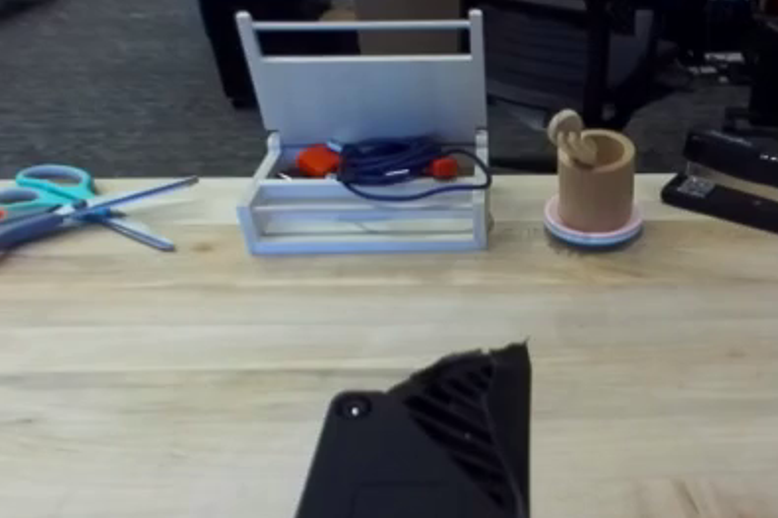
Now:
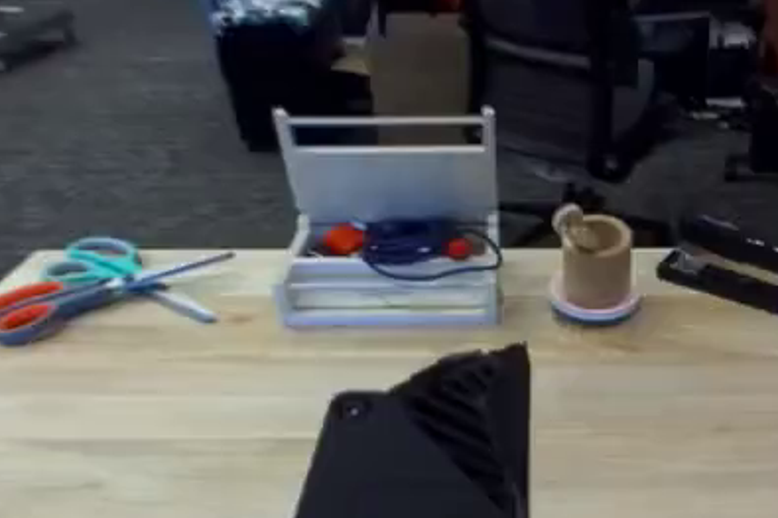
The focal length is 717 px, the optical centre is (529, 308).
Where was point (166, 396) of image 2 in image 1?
[117, 327]
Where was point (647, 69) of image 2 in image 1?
[645, 19]
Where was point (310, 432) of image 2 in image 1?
[279, 364]
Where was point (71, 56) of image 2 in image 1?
[49, 12]
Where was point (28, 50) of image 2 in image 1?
[4, 6]
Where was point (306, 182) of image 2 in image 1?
[273, 96]
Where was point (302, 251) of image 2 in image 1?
[271, 173]
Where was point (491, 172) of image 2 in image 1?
[480, 87]
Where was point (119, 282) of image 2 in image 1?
[68, 209]
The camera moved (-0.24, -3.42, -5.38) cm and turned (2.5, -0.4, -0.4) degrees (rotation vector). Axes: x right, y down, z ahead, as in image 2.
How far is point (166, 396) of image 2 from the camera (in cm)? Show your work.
Match in image 1: (117, 327)
Lens distortion: small
With the camera's turn undone = (117, 327) rotated by (-2.5, 0.4, 0.4) degrees = (123, 355)
Disparity in x = 123 − 166 = -43 px
Pixels from centre = 123 − 529 = -406 px
Depth = (focal length × move right − pixels from centre × move ahead) / disparity = (717 × (-0.24) − (-406) × (-5.38)) / (-43) = (-172.08 − 2184.28) / (-43) = -2356.36 / (-43) = 54.8 cm
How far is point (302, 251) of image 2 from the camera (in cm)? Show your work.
Match in image 1: (271, 173)
Lens distortion: small
With the camera's turn undone = (271, 173) rotated by (-2.5, 0.4, 0.4) degrees = (279, 204)
Disparity in y = 204 − 251 = -47 px
Pixels from centre = 204 − 308 = -104 px
Depth = (focal length × move down − pixels from centre × move ahead) / disparity = (717 × (-3.42) − (-104) × (-5.38)) / (-47) = (-2452.14 − 559.52) / (-47) = -3011.66 / (-47) = 64.1 cm
